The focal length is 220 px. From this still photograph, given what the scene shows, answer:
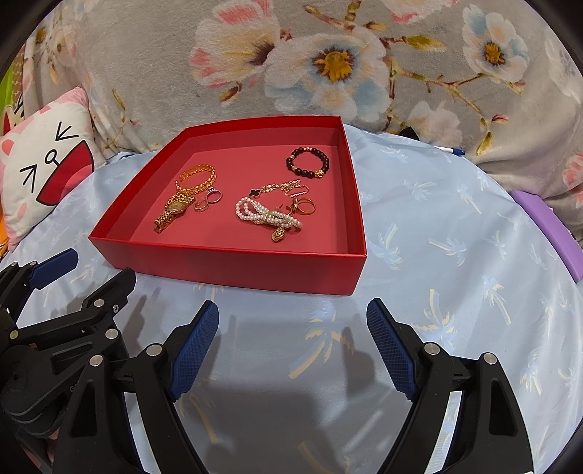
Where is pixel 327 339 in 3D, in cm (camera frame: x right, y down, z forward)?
(2.3, 6.2, 13.8)

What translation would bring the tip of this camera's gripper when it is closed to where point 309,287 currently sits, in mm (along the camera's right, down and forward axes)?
(11, -7, 26)

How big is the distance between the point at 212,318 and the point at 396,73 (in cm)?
42.5

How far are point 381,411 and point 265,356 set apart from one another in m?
0.081

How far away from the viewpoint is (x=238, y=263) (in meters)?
0.141

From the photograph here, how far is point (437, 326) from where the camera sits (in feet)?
0.433

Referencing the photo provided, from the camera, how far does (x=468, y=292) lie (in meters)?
0.149

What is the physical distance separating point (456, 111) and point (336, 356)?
1.476 ft

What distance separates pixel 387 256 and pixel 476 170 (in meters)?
0.289

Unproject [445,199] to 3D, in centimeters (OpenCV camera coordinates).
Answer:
(19.3, -5.8, 23.4)

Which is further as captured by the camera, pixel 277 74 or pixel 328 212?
pixel 277 74

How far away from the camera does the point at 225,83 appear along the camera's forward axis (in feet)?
1.067

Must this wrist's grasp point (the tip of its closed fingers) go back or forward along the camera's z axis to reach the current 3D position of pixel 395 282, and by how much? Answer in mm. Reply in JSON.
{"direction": "forward", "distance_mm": 40}

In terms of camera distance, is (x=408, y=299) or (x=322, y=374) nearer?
(x=322, y=374)

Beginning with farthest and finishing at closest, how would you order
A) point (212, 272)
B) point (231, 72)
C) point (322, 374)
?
point (231, 72) → point (212, 272) → point (322, 374)

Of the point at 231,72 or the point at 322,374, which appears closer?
the point at 322,374

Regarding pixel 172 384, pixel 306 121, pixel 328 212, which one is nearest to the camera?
pixel 172 384

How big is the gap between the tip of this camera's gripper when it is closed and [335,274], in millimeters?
33

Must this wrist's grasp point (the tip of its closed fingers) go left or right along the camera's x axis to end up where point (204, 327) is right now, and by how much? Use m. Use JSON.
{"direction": "left", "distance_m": 0.041}

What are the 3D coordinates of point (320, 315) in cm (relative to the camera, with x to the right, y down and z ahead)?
(1.9, 4.9, 15.1)

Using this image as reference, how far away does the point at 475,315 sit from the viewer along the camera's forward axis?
134mm

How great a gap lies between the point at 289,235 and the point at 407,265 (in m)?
0.110

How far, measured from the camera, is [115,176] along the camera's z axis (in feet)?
1.084

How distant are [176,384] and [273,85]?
0.430 meters

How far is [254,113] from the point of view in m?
0.382

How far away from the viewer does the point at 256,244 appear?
197 mm

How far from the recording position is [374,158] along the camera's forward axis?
0.283 meters
